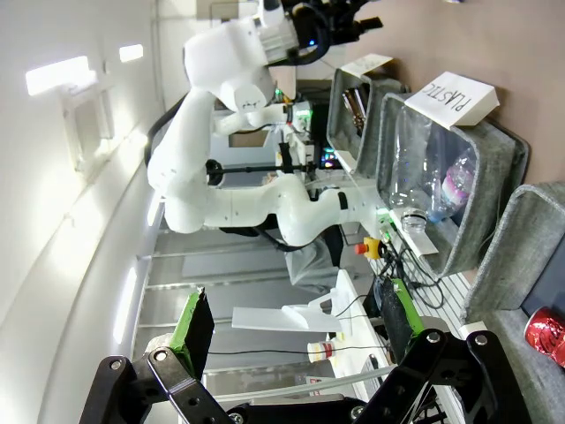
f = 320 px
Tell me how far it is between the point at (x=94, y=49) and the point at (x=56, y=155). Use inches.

51.7 in

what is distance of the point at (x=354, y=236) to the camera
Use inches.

86.8 in

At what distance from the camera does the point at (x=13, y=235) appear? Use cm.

140.2 cm

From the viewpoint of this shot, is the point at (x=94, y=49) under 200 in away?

yes

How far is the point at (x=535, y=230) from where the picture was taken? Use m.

0.306 m

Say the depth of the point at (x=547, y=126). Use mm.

295 mm

